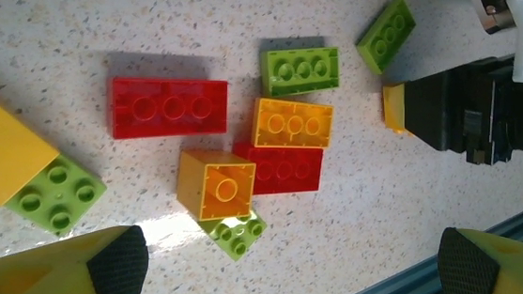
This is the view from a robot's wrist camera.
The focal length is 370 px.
Poking the red lego at 148,107 so it drifts away from the green brick at 63,192: right or left side, as the camera sees it?
[A] right
[B] left
-> [B] left
If the robot grabbed the lime green lego at 391,30 when it meant to grab the green brick at 63,192, did it err to the right or left?
[A] right
[B] left
-> [A] right
After exchanging the positions of the red lego at 148,107 and the lime green lego at 391,30, would the camera see the lime green lego at 391,30 as the more distant of the two?
[A] yes
[B] no
-> [B] no
If the red lego at 148,107 were pulled directly toward the lime green lego at 391,30, would it move to the left or right in the image?
[A] left
[B] right
-> [B] right
